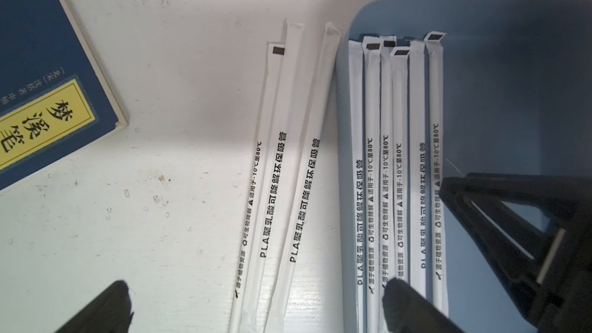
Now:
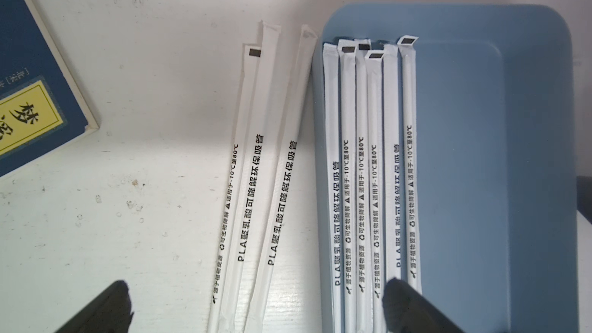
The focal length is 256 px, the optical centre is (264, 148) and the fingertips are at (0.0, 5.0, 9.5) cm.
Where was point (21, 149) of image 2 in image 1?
[57, 144]
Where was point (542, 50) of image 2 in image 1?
[582, 44]
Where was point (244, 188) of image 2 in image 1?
[266, 185]
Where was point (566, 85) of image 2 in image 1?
out of view
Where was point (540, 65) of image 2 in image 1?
[579, 60]
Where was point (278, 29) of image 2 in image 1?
[302, 26]
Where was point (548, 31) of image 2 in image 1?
[589, 24]
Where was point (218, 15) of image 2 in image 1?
[243, 14]
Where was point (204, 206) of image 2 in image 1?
[228, 202]
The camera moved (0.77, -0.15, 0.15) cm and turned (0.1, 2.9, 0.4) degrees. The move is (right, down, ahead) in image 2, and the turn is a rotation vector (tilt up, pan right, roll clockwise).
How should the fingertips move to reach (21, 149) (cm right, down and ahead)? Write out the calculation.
Match in image 1: (57, 144)
Lens distortion: small
Without the rotation = (57, 144) rotated by (-0.1, -2.9, -0.4) degrees = (35, 146)
Shift in x = 35 - 21 = 14 px
Pixels from centre = 35 - 264 = -229 px
Depth = (focal length * move right - pixels from centre * move ahead) / shift = (256 * 0.77 - (-229) * 0.15) / 14 = (197.12 - (-34.35)) / 14 = 231.47 / 14 = 16.5 cm
Right of the camera = (x - centre x) * depth / focal length = (21 - 264) * 16.5 / 256 = -15.7 cm
Down from the camera = (y - centre y) * depth / focal length = (149 - 148) * 16.5 / 256 = 0.1 cm
From the fingertips = (right, down, depth) - fingertips = (-15.7, 0.1, 16.5) - (0.0, 5.0, 9.5) = (-15.7, -4.9, 7.0) cm
Between the fingers? no
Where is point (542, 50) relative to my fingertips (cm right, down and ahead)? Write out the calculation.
Match in image 1: (582, 44)
Lens distortion: small
Without the rotation = (582, 44) rotated by (-0.1, -2.9, -0.4) degrees = (550, 48)
Shift in x = 550 - 542 = 8 px, too small to triangulate
Estimated depth ~ 19.5 cm
Right of the camera ~ 21.3 cm
Down from the camera ~ -7.0 cm
From the fingertips = (right, down, depth) - fingertips = (21.3, -7.0, 19.5) - (0.0, 5.0, 9.5) = (21.3, -12.0, 10.0) cm
Between the fingers? no
